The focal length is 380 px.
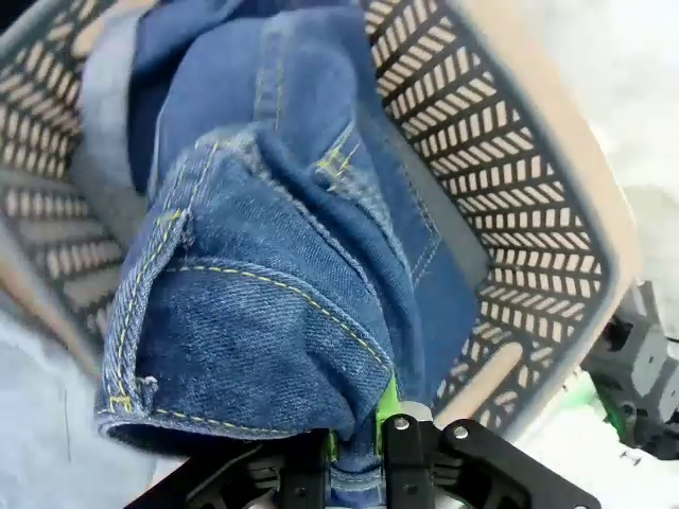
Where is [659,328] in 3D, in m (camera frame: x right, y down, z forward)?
(1.215, 0.276, 1.082)

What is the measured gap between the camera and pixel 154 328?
0.082m

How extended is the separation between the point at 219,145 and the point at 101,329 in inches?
3.68

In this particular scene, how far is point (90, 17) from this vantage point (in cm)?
13.2

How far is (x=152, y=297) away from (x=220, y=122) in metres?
0.094

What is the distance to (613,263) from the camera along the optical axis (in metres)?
0.186

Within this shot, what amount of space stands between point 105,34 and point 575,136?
39.9 centimetres

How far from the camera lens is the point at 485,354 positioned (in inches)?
9.19

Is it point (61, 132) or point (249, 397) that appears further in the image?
point (61, 132)

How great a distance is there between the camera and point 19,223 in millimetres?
124

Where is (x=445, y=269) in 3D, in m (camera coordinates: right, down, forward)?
(0.076, 0.010, 0.271)

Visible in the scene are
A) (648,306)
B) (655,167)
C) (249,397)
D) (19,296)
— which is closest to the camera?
(249,397)

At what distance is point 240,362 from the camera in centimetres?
8.7

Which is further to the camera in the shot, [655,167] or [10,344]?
[655,167]

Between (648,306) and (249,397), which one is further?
(648,306)

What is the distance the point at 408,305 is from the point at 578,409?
0.588m

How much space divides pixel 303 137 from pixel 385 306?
7.0 centimetres

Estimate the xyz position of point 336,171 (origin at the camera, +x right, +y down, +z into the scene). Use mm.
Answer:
(-1, -29, 133)

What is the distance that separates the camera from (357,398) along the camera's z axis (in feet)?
0.346

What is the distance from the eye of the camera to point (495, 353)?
22.6cm

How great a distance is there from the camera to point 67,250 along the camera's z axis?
0.506 feet

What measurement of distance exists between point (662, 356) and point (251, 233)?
1693 mm

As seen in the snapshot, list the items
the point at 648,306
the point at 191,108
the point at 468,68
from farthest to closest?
the point at 648,306
the point at 468,68
the point at 191,108
